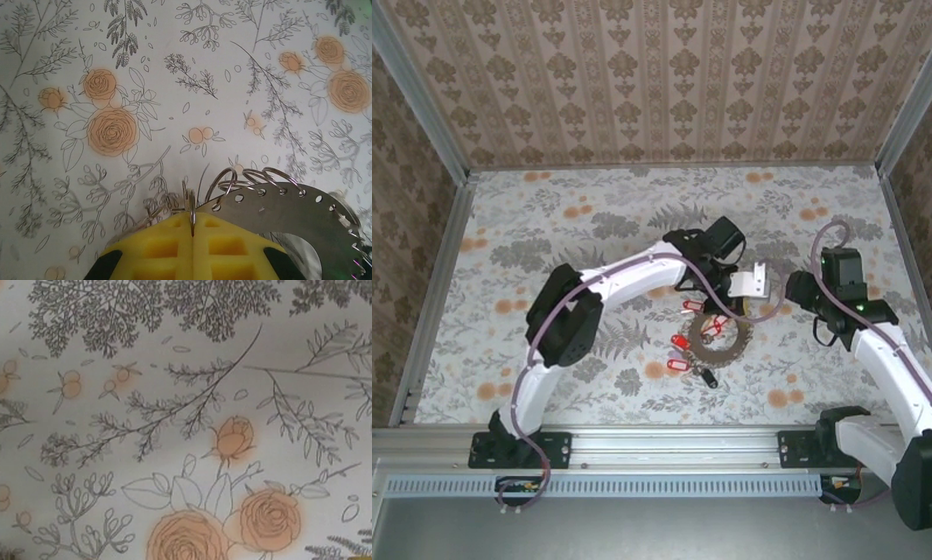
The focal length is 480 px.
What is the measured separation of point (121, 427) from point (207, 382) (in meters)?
0.05

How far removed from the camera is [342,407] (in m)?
0.20

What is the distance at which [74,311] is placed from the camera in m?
0.26

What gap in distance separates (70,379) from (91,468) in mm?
49

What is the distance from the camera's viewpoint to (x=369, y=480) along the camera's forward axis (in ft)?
0.65

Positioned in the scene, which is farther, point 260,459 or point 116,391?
point 116,391

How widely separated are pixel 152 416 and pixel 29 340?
89 mm

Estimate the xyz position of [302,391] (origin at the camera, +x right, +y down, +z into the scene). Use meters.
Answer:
(0.052, -0.013, 0.213)

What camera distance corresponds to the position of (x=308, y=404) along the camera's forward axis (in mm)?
211

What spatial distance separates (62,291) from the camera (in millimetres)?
270

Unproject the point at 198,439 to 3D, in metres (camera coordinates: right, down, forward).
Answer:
(0.006, 0.009, 0.227)

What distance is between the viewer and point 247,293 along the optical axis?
9.04 inches

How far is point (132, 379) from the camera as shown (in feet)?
0.80

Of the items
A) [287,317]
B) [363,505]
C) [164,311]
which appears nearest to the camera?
[363,505]

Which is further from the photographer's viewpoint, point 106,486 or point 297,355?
point 106,486

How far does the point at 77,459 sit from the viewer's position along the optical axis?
24.9 cm

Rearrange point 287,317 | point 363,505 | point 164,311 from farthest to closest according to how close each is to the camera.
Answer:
point 164,311 → point 287,317 → point 363,505

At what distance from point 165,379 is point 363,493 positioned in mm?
106

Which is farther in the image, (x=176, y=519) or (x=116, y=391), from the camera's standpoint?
(x=116, y=391)

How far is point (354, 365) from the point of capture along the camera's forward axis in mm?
206

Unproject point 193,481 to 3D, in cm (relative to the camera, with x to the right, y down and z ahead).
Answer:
(0.4, 2.8, 22.4)

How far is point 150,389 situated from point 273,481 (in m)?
0.08

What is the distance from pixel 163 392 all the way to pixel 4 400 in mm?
95
